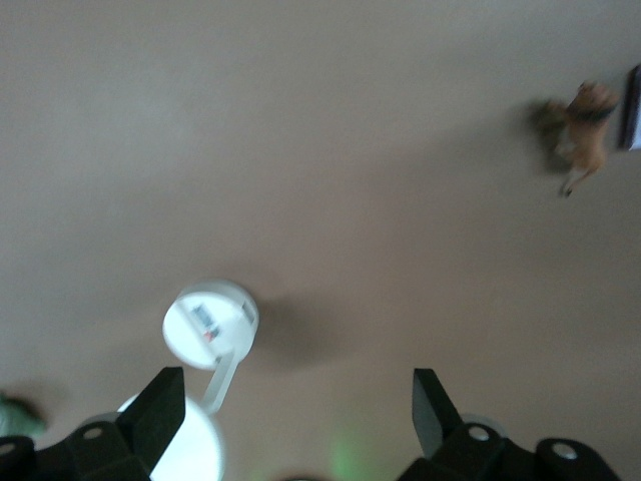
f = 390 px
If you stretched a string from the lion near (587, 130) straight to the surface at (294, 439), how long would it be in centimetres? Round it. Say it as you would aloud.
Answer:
fifty-eight centimetres
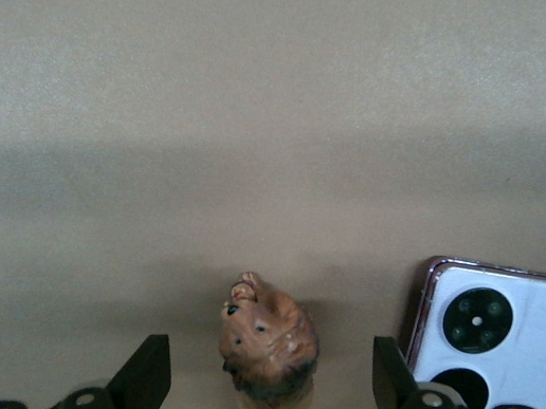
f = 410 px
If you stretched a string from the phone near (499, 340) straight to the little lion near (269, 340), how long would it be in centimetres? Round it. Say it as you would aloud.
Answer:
twelve centimetres
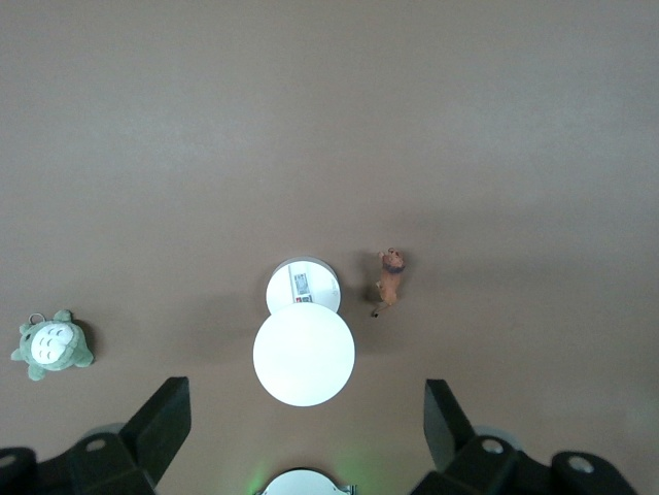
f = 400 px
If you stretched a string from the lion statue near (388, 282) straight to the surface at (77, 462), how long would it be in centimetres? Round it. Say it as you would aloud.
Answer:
fifty-five centimetres
